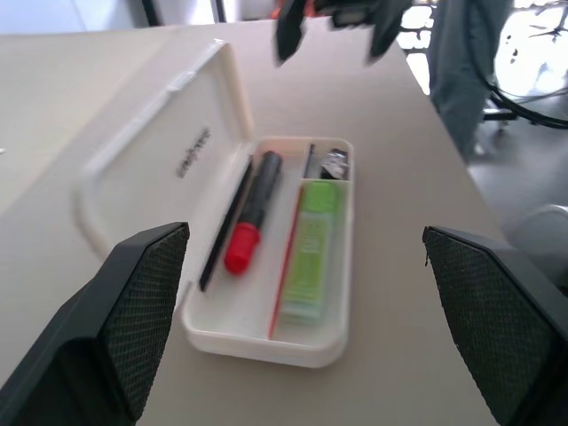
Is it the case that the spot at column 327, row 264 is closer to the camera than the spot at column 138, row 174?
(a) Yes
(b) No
(b) No
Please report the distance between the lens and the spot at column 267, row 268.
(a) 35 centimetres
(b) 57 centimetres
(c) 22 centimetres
(c) 22 centimetres
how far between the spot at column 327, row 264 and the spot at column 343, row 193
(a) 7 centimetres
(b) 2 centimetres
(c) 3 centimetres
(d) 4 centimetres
(a) 7 centimetres
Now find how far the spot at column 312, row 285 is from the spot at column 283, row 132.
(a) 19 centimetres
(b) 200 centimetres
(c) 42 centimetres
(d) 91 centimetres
(a) 19 centimetres
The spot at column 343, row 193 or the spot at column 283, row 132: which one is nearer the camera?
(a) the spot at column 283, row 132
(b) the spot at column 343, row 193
(b) the spot at column 343, row 193
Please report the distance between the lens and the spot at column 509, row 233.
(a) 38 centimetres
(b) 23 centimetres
(a) 38 centimetres
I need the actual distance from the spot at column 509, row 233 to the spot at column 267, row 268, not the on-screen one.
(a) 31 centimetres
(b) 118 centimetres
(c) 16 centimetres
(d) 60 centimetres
(a) 31 centimetres
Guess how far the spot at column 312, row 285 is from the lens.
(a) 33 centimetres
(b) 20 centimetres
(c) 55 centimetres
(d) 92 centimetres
(b) 20 centimetres
